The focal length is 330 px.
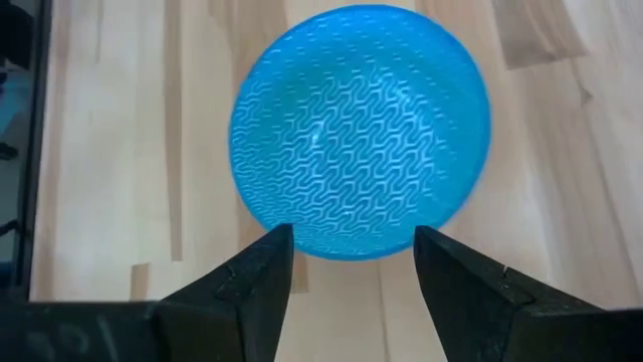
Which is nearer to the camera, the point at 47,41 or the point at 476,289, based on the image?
the point at 476,289

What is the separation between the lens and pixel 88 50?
0.298m

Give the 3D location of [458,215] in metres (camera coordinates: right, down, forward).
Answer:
(0.076, 0.018, 0.184)

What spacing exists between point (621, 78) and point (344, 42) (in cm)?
15.2

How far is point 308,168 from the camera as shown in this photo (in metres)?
0.168

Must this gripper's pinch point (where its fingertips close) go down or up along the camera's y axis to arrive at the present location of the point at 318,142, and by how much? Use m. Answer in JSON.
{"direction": "up", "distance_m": 0.040}

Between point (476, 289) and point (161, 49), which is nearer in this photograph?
point (476, 289)

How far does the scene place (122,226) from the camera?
24.9 centimetres

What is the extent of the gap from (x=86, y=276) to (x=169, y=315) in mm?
276

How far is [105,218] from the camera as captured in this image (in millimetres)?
255

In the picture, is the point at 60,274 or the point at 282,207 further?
the point at 60,274

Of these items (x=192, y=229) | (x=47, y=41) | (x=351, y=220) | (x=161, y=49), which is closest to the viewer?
(x=351, y=220)

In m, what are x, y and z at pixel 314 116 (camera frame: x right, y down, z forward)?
(-0.005, -0.035, 0.171)

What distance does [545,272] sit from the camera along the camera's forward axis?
168 mm

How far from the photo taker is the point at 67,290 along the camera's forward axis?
25.0 cm

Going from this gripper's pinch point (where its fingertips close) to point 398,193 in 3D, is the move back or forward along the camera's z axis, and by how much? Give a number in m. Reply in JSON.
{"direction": "forward", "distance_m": 0.046}

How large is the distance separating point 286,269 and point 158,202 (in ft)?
0.630

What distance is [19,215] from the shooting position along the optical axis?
26.9 cm

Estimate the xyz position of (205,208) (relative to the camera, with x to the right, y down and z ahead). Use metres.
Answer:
(-0.085, 0.018, 0.231)

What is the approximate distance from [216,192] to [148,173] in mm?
65

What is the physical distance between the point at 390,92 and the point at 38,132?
317 mm

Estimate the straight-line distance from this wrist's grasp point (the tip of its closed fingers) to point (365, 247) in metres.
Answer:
0.037

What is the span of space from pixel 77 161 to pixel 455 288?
1.038ft

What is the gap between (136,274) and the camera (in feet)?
0.776

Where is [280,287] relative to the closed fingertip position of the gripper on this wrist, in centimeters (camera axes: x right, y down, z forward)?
(-2.2, 0.9, -2.4)

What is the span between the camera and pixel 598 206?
6.57 inches

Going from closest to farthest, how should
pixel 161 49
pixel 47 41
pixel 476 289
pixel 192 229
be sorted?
pixel 476 289, pixel 192 229, pixel 161 49, pixel 47 41
